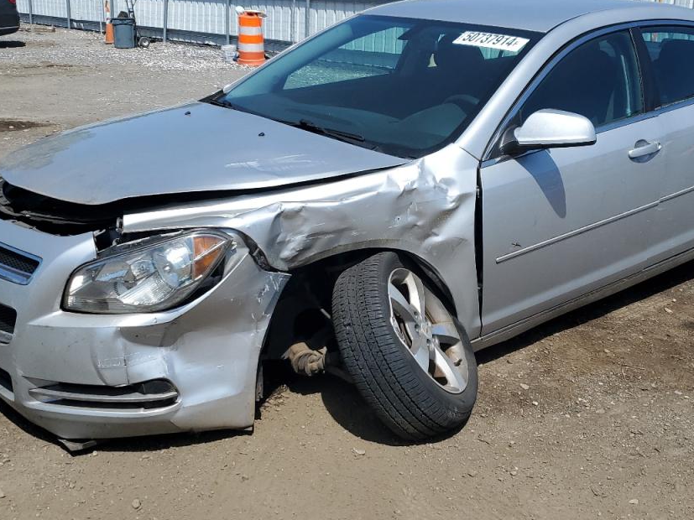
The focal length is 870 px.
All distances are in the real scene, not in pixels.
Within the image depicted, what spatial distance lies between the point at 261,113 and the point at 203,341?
4.72 feet

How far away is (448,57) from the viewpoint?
13.4ft

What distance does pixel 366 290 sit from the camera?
3.19 metres

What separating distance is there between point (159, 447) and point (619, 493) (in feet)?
5.61

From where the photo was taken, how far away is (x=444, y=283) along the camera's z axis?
3.51m

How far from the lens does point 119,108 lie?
11986 mm

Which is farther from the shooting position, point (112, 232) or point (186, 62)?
point (186, 62)

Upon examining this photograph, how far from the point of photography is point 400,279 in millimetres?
3394

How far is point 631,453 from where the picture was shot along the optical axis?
3.42m

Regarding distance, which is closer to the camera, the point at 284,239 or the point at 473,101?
the point at 284,239

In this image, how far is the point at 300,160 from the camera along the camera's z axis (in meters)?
3.32

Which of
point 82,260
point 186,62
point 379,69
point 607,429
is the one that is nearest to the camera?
point 82,260

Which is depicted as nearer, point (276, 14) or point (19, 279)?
point (19, 279)

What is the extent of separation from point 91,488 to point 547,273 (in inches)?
82.0

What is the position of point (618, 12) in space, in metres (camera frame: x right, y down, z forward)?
(1.38, -1.26, 4.36)

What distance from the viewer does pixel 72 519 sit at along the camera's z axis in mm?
2960

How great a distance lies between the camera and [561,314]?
417 centimetres

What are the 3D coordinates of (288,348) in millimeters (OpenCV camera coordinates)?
(-230, 348, 3464)

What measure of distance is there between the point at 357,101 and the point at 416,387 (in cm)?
150

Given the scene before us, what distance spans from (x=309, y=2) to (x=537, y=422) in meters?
16.1

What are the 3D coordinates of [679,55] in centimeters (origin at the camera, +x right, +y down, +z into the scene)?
(178, -109, 460)

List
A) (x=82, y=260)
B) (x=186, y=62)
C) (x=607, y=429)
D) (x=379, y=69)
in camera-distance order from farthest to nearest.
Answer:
(x=186, y=62)
(x=379, y=69)
(x=607, y=429)
(x=82, y=260)

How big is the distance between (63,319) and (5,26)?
751 inches
